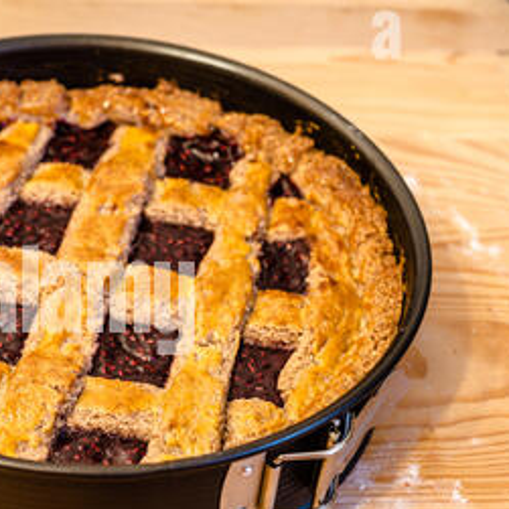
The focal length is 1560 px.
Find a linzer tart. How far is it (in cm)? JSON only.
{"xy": [86, 270], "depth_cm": 61.3}
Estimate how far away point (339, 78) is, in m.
0.775
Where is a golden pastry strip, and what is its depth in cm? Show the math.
Location: (76, 301)
Opposite edges: (11, 455), (140, 130)
Span in pixels = sqrt((140 - 11)**2 + (455 - 130)**2) = 350 px
True span ~ 13.5 cm
Depth = focal length * true span / span in pixels = 1560 * 13.5 / 350 = 60.2 cm
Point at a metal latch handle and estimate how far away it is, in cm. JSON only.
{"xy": [325, 477], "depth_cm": 54.5}
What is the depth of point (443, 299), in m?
0.657
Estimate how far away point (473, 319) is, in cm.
64.9
